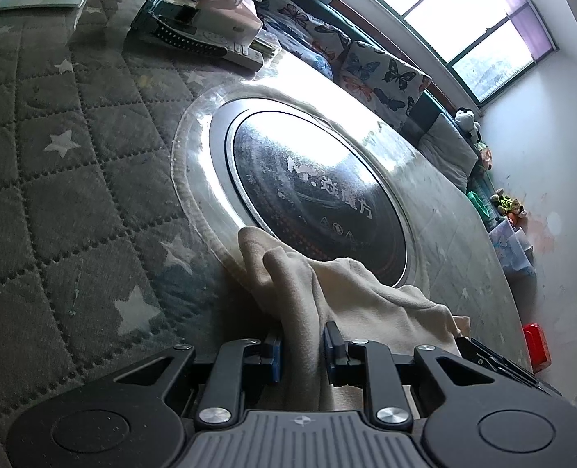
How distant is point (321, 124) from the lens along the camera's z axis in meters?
0.384

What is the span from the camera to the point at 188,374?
8.5cm

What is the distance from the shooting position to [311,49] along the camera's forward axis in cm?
154.3

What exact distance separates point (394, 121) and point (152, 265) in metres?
2.120

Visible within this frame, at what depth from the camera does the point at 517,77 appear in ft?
7.669

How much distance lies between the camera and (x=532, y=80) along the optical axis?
7.105ft

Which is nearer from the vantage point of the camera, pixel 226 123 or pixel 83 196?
pixel 83 196

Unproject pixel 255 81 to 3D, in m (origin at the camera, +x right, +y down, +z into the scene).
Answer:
(-0.043, -0.189, 0.342)

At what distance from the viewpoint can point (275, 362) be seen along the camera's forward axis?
103mm

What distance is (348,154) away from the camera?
0.381 m

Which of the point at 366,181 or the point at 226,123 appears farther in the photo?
the point at 366,181

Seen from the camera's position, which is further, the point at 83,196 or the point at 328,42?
the point at 328,42

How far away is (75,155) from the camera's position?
14.9cm

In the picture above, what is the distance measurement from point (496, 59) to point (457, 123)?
1.209 metres

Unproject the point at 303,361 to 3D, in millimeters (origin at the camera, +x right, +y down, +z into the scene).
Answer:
(6, 54, 121)

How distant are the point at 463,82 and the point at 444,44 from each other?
0.493 metres

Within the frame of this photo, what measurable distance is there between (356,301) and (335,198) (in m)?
0.132

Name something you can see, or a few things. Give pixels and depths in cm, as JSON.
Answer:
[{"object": "tissue box", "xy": [229, 12], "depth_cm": 30.8}, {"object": "round inset hob", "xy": [315, 196], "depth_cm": 28.0}, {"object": "quilted counter", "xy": [56, 196], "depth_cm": 13.0}]
